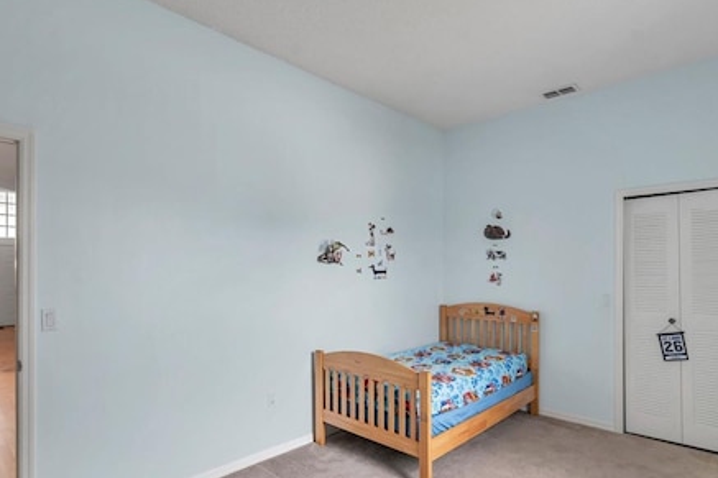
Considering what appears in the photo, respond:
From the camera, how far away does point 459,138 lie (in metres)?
4.92

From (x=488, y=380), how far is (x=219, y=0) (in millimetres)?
3244

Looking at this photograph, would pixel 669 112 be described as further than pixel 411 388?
Yes

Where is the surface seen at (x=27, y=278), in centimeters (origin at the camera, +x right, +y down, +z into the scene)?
(-165, 20, 200)

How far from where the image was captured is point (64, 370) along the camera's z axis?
211cm

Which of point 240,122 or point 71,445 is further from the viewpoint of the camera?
point 240,122

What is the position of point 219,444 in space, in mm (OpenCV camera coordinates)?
(-942, 1374, 2742)

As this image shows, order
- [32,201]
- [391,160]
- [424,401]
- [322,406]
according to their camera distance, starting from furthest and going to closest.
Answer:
[391,160] > [322,406] > [424,401] > [32,201]

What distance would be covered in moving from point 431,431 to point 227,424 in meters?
1.35

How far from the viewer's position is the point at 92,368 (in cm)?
221

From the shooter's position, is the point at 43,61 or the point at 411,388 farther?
the point at 411,388

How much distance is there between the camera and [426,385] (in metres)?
2.68

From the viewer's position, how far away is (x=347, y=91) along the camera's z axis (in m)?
3.89

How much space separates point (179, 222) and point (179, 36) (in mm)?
1167

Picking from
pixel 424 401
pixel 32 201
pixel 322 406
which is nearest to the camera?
pixel 32 201

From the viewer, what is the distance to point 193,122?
273cm

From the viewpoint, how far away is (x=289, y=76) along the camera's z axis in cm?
339

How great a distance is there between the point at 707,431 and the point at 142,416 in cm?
408

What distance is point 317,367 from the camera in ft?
11.0

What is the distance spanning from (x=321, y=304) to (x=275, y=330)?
20.0 inches

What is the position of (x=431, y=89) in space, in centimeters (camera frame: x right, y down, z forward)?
(61, -130, 393)

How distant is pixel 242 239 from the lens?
9.78 feet

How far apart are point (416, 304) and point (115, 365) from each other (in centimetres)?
297
